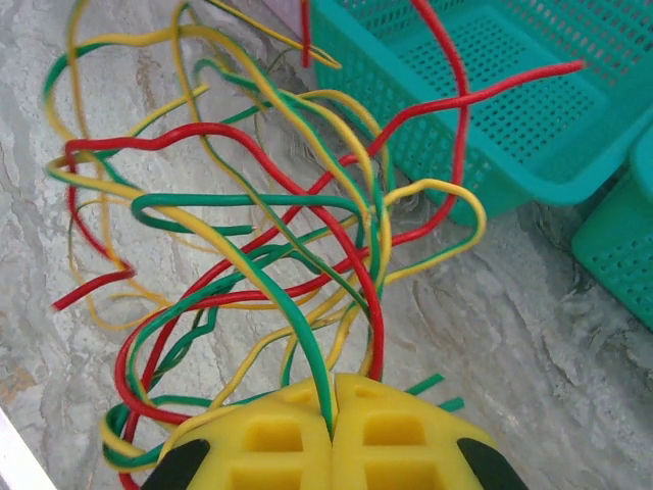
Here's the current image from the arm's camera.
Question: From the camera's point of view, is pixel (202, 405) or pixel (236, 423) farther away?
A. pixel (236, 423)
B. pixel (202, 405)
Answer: B

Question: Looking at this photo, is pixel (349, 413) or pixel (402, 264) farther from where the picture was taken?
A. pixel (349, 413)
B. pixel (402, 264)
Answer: B

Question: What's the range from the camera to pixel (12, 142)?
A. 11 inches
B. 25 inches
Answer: A

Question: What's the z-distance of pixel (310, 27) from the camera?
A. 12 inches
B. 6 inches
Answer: A

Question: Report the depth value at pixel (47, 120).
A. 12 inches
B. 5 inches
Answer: A

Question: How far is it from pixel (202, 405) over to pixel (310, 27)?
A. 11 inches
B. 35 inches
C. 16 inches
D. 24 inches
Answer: A

